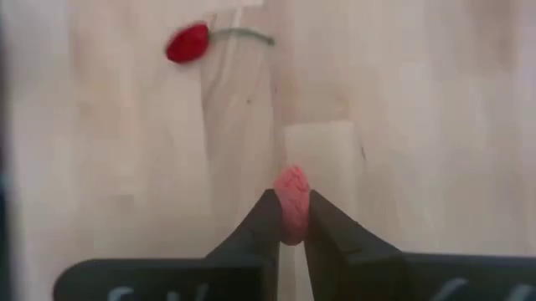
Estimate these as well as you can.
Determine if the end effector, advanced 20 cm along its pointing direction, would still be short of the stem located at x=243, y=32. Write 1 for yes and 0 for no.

0

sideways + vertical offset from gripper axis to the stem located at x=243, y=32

left by 2.5 cm / up by 6.7 cm

